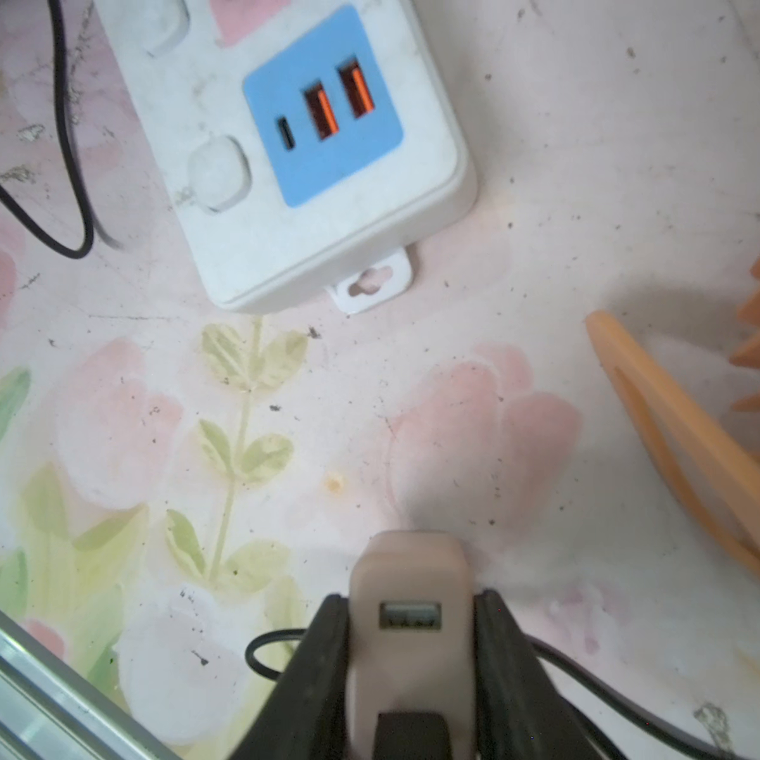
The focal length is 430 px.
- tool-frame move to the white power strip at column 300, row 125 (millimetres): left 28, up 93, forward 60
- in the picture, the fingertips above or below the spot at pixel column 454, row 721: above
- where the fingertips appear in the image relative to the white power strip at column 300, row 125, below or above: below
